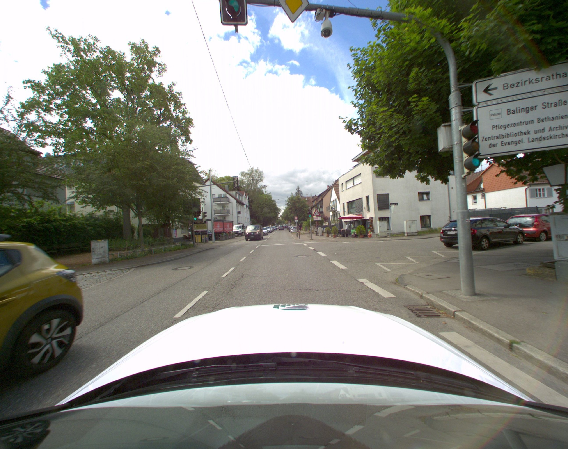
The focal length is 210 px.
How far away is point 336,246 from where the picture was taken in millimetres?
14390

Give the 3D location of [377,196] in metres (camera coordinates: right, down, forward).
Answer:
(9.11, -2.73, 21.75)

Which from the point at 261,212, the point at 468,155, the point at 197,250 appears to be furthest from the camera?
the point at 261,212

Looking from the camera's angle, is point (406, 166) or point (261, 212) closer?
point (406, 166)

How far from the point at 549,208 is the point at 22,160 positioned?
1908 centimetres

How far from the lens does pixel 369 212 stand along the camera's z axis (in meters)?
22.8

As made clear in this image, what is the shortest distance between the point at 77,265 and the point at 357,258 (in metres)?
8.72

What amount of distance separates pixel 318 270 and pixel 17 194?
14127mm

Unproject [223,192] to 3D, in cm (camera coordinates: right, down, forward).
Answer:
(-1507, -714, 4952)

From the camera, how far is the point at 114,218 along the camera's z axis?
841 inches

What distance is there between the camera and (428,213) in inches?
886

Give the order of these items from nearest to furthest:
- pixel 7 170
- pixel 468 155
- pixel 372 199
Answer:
pixel 468 155 → pixel 7 170 → pixel 372 199

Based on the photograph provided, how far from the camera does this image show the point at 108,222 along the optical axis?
2005 centimetres

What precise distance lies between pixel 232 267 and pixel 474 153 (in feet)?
25.4

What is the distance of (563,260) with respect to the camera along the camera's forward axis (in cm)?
429

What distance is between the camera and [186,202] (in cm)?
1513

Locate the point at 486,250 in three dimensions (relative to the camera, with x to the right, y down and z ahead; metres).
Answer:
(8.92, 1.20, 9.54)

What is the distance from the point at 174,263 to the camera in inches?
401

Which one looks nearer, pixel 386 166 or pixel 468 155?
pixel 468 155

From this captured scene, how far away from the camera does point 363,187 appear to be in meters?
23.7

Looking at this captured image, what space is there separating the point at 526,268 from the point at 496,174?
2.77 meters

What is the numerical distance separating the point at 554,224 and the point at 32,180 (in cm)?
1912

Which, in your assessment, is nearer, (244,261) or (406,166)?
(406,166)
